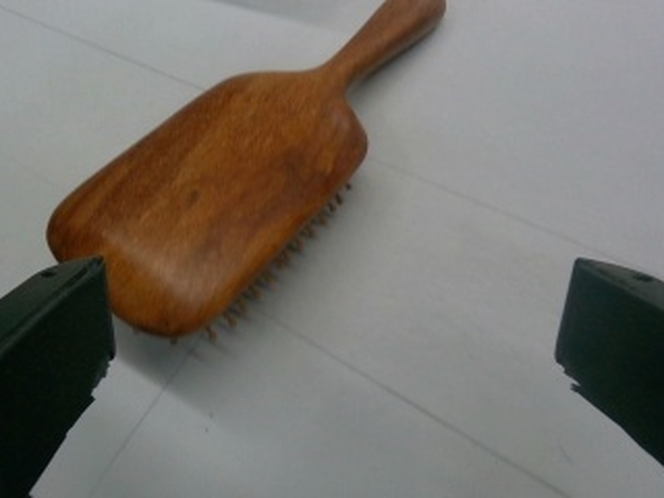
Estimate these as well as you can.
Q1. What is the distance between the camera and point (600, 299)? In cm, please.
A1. 8.6

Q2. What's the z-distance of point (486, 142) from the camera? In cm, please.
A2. 22.4

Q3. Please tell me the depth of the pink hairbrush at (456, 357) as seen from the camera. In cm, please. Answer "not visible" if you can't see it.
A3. not visible

